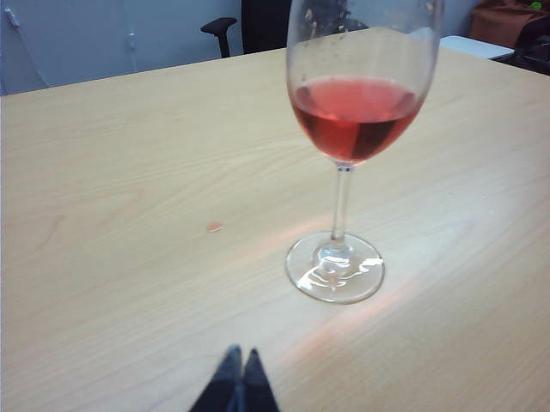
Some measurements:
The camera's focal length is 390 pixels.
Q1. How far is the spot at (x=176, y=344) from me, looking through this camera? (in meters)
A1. 0.240 meters

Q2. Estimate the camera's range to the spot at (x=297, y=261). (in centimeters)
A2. 29.8 centimeters

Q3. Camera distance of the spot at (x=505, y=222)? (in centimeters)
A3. 33.5 centimeters

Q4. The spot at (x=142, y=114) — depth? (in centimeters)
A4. 52.5 centimeters

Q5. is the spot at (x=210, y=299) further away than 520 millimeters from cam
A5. nope

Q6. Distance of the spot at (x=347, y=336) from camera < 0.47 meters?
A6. yep

